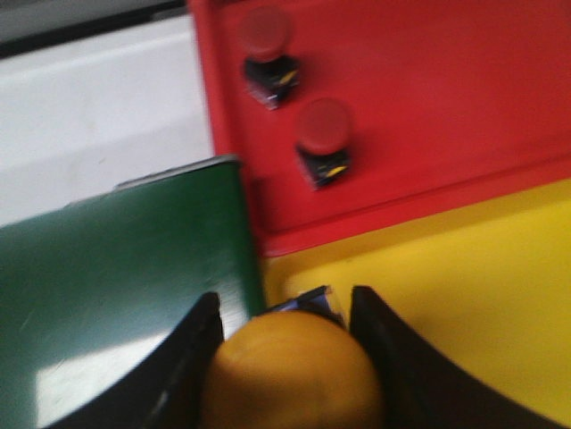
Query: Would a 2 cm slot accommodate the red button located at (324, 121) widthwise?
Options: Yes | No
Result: No
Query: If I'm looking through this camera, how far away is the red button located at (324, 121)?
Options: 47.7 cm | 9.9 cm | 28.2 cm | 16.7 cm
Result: 28.2 cm
